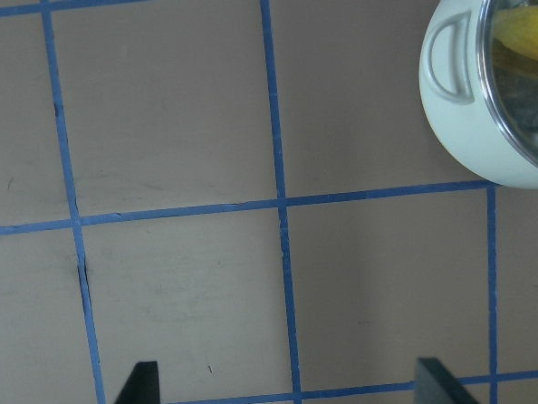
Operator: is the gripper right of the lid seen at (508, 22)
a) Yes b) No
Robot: b
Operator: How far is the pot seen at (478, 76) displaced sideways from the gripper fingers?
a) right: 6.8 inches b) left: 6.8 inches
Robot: a
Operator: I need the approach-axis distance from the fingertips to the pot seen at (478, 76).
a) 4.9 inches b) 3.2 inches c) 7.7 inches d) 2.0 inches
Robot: c
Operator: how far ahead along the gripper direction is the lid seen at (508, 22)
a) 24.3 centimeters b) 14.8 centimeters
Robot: a
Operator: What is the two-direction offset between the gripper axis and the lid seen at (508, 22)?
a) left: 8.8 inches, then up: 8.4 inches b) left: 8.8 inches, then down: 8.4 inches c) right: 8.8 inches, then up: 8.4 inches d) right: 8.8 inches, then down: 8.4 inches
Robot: c
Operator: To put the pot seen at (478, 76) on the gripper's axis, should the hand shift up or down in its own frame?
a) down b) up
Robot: b
